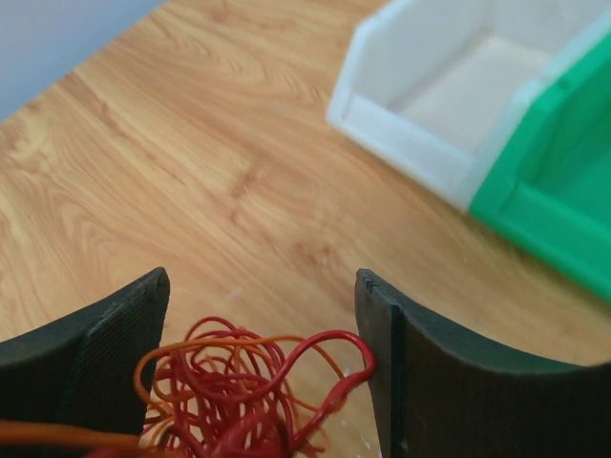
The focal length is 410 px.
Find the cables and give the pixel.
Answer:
(245, 391)

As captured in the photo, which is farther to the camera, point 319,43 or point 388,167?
point 319,43

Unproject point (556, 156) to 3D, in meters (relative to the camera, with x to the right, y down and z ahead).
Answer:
(0.153, -0.044, 0.259)

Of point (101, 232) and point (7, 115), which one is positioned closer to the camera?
point (101, 232)

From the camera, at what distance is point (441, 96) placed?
32.7cm

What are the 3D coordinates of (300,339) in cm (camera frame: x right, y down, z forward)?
(-0.4, 6.6, 24.8)

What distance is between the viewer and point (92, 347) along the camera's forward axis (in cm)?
8.4

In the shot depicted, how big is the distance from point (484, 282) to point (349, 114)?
139 millimetres

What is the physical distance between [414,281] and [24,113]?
0.467 m

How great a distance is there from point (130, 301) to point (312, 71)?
323 mm

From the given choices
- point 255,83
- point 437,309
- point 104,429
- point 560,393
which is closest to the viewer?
point 560,393

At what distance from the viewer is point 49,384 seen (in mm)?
67

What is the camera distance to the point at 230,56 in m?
0.418

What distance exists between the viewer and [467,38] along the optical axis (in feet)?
1.125

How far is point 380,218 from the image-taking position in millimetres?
282

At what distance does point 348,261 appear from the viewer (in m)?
0.270

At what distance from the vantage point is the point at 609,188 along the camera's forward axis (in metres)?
0.259

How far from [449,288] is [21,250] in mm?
341
